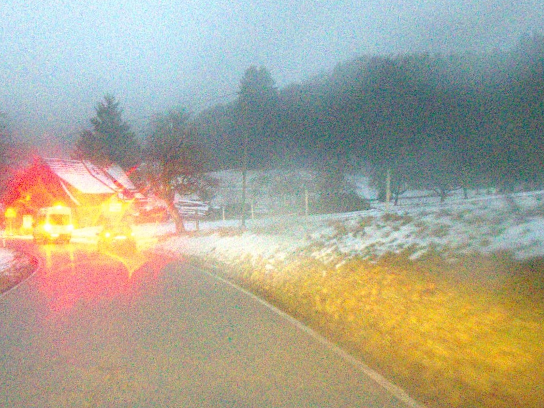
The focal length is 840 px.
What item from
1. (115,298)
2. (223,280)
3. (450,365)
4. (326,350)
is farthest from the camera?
(223,280)

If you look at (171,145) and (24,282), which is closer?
(24,282)

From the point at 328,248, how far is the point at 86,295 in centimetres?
515

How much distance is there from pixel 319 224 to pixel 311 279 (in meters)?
7.45

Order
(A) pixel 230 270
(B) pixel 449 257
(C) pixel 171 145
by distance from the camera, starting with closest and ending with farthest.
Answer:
(B) pixel 449 257 → (A) pixel 230 270 → (C) pixel 171 145

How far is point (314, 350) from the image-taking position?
9.76 meters

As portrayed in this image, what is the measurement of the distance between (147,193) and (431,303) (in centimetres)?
5089

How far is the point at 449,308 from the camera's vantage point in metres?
9.24

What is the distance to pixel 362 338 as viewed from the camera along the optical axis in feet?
33.8

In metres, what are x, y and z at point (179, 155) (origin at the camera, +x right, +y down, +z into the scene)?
(-5.16, -2.58, 46.55)

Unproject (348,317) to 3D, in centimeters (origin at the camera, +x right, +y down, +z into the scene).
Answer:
(105, 150, 1168)

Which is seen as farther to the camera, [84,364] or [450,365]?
[84,364]

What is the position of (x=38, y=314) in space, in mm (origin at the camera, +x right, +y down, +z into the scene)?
(-3956, 1774, 13857)

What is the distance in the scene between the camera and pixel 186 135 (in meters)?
49.4

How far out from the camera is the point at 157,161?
4836 cm

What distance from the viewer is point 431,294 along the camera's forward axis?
10084mm

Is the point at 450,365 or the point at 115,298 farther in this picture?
the point at 115,298

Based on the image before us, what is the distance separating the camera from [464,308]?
901cm

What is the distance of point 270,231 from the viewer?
27.7 metres

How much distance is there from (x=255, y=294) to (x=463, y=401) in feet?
34.3

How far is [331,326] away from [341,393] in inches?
160

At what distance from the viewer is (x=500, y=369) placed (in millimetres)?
7191

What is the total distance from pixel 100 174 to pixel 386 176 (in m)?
42.3
